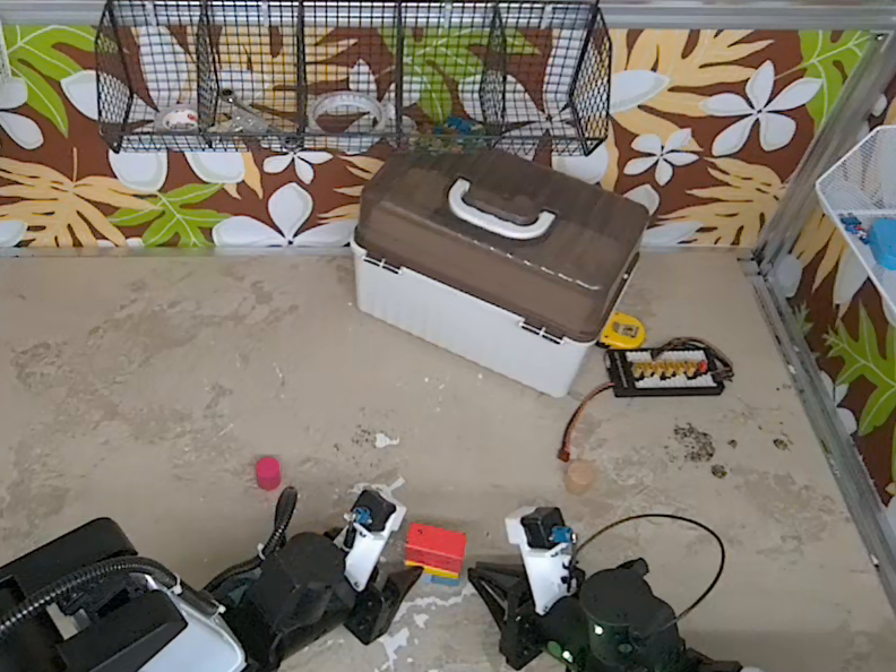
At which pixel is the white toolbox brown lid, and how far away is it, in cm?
(506, 265), 96.4 cm
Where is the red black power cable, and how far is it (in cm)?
(562, 454), 101.2 cm
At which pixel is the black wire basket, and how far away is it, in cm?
(208, 59), 98.5 cm
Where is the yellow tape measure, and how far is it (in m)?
(623, 330), 1.112 m
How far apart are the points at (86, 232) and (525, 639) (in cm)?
84.3
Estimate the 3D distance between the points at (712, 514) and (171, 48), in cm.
84.2
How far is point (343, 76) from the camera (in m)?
1.003
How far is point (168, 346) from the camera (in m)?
1.118
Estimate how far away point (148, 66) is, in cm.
99.4
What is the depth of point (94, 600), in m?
0.538
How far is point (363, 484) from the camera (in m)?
0.988
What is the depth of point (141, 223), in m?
1.238
